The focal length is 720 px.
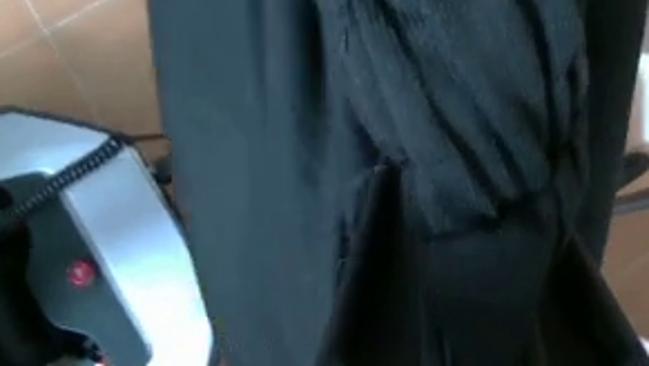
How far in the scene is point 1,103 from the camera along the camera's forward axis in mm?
1168

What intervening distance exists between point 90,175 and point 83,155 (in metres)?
0.026

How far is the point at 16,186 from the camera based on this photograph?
0.907 m

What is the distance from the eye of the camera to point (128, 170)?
3.001ft

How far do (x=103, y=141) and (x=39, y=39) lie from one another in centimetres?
37.8

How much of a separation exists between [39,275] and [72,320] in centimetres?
7.3

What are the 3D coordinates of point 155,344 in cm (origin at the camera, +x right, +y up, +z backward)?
(-20.2, -19.7, -89.6)

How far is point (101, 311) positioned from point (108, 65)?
1.489 ft

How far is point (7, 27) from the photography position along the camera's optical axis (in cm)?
118.5

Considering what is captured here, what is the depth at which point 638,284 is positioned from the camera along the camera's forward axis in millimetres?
1180

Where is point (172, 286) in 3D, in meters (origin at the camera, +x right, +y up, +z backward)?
(-0.182, -0.128, -0.905)

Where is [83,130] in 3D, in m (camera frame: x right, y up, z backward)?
(-0.289, 0.063, -0.908)

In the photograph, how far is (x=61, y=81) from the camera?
46.40 inches

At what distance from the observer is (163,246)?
90.9 cm

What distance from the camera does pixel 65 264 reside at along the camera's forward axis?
2.991 feet

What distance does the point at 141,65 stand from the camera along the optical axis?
46.89 inches

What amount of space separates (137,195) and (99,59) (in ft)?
1.217
